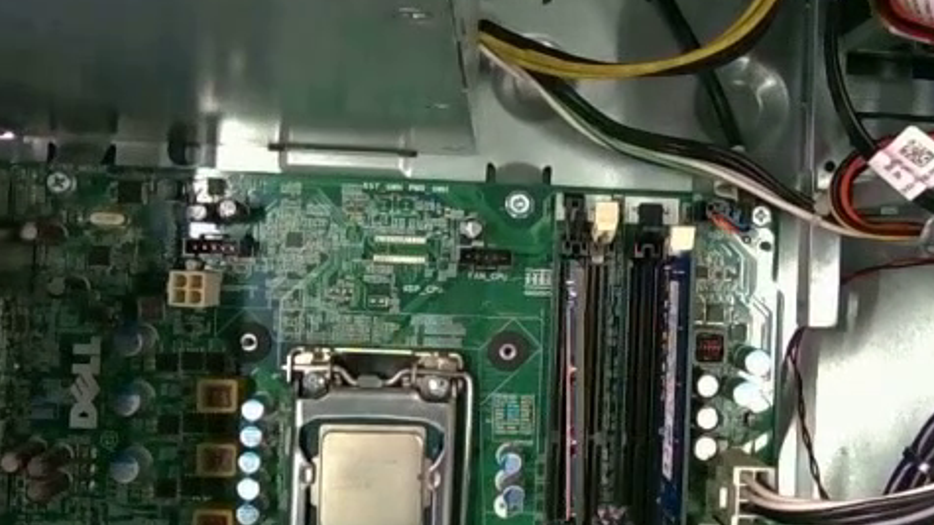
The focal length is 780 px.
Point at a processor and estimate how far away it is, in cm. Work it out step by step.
Location: (372, 486)
Edges: (313, 481), (425, 483)
Size in pixels = sqrt((425 - 313)^2 + (483 - 481)^2) = 112 px
Actual size ≈ 3.2 cm
Depth = focal length * actual size / size in pixels = 780 * 3.2 / 112 = 22.3 cm
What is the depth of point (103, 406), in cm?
22.4
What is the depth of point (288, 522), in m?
0.222
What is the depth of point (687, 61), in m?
0.195
